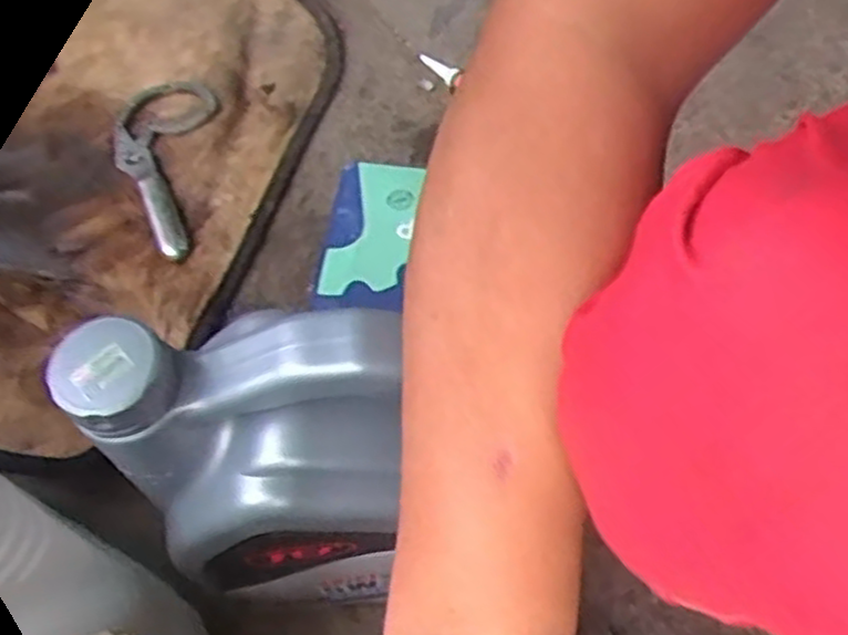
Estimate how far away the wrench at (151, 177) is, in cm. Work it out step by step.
Edges: (202, 83), (166, 258)
Physical span across the view ≈ 16.9 cm
Span in pixels = √((202 - 166)² + (258 - 83)²) = 179 px
Focal length ≈ 800 px
Depth = focal length · physical span / span in pixels = 800 · 16.9 / 179 = 75.5 cm
